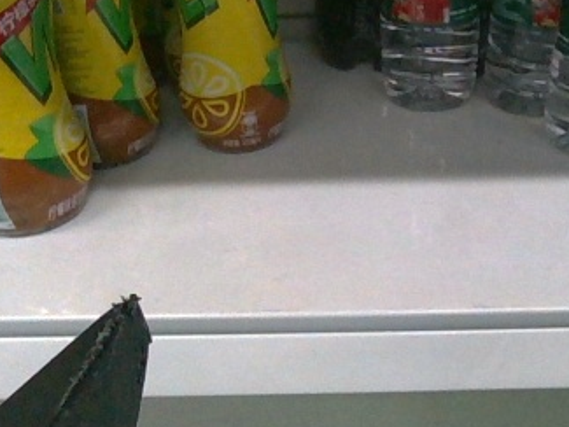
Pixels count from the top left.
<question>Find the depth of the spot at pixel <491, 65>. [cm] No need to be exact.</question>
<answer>45 cm</answer>
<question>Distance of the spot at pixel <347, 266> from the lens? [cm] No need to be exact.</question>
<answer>33 cm</answer>
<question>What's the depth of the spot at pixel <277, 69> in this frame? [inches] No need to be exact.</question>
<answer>16 in</answer>
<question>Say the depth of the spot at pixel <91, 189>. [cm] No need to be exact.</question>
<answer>40 cm</answer>
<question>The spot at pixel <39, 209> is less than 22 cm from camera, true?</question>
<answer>nope</answer>
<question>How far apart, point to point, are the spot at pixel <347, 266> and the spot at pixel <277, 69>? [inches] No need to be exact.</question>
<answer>5 in</answer>
